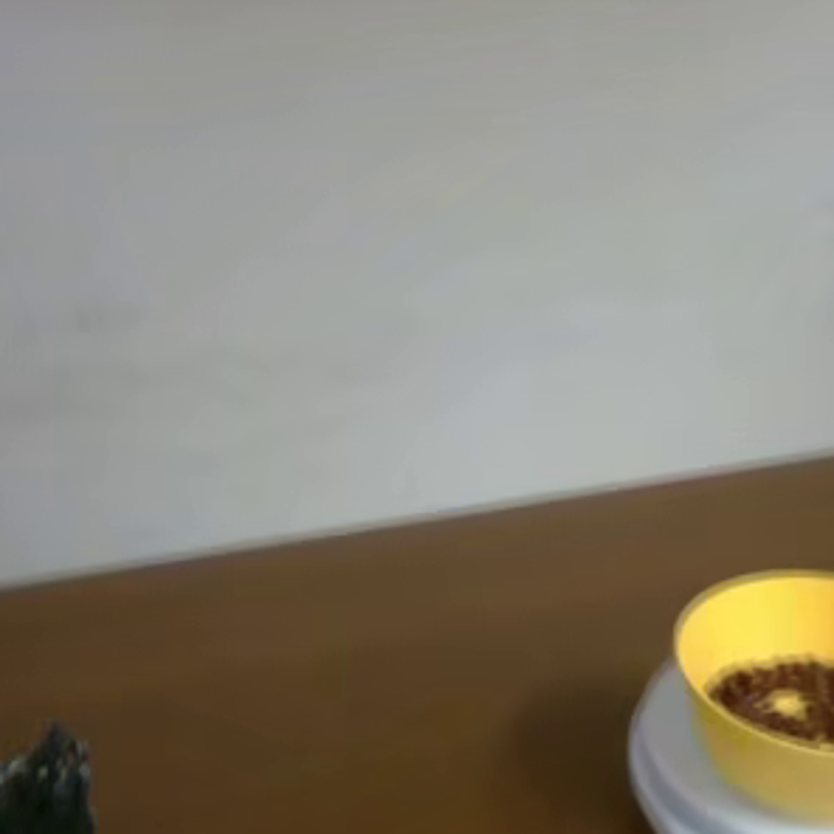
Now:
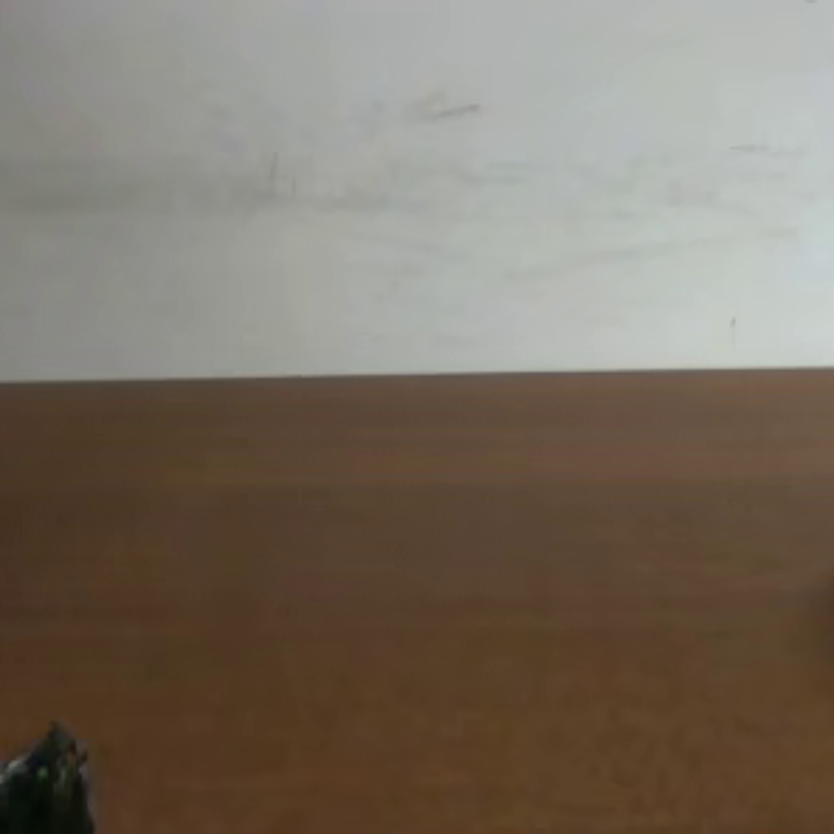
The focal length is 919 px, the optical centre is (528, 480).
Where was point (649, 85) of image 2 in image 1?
[305, 281]
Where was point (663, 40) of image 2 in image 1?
[313, 242]
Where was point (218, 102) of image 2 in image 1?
out of view
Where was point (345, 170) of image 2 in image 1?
[10, 379]
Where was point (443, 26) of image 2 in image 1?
[98, 241]
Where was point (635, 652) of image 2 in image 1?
[336, 827]
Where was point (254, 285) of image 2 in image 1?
out of view
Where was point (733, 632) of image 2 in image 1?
[426, 789]
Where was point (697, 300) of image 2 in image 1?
[380, 462]
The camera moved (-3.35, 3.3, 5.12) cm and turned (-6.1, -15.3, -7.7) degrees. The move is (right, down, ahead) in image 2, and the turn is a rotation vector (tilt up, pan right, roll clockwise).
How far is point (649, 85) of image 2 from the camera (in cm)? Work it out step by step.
Same point in image 1: (305, 281)
Lens distortion: small
With the camera's turn undone = (305, 281) rotated by (6.1, 15.3, 7.7) degrees = (587, 170)
Parallax in y = 170 - 85 = 85 px
Pixels from centre = 170 - 480 = -310 px
Depth = (focal length * move down - pixels from centre * move ahead) / parallax = (919 * 3.3 - (-310) * 5.12) / 85 = (3032.7 - (-1587.2)) / 85 = 4619.9 / 85 = 54.4 cm
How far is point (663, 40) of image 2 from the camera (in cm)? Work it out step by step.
Same point in image 1: (313, 242)
Lens distortion: small
With the camera's turn undone = (313, 242) rotated by (6.1, 15.3, 7.7) degrees = (599, 130)
Parallax in y = 130 - 40 = 90 px
Pixels from centre = 130 - 480 = -350 px
Depth = (focal length * move down - pixels from centre * move ahead) / parallax = (919 * 3.3 - (-350) * 5.12) / 90 = (3032.7 - (-1792)) / 90 = 4824.7 / 90 = 53.6 cm
